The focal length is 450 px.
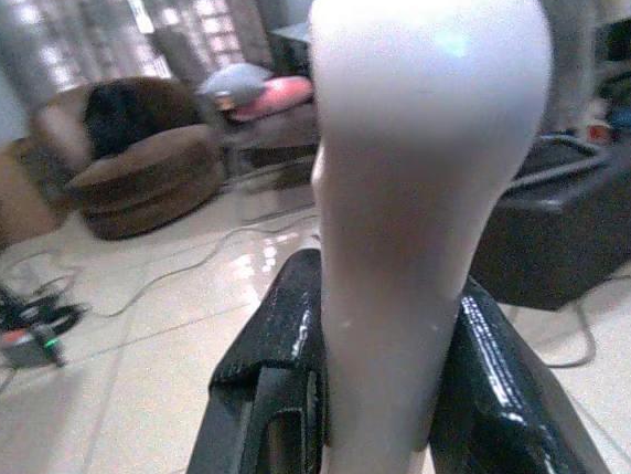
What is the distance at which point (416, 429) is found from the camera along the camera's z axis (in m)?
0.074

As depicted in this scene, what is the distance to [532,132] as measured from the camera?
0.066 m

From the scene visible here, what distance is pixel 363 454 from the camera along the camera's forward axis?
0.076 meters

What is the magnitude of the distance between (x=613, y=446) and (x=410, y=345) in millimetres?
966

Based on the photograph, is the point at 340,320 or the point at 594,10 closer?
the point at 340,320

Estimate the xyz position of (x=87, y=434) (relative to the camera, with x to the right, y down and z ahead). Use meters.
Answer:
(-0.551, 0.479, 1.111)

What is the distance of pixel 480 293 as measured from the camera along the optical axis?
0.073 metres

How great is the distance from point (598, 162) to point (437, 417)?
1.115m

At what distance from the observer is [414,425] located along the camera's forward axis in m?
0.073

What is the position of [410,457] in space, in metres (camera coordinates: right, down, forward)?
(0.017, 0.040, 0.081)

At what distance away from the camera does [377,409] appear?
68 mm

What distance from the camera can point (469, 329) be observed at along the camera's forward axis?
0.067 metres

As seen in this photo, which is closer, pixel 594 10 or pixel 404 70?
pixel 404 70

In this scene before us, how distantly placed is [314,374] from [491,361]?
0.025m

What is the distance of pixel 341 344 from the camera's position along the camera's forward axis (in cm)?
6.4

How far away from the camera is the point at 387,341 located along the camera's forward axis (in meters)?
0.061

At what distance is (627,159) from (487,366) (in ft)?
3.836

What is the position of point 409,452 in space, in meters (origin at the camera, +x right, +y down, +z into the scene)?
(0.017, 0.038, 0.079)
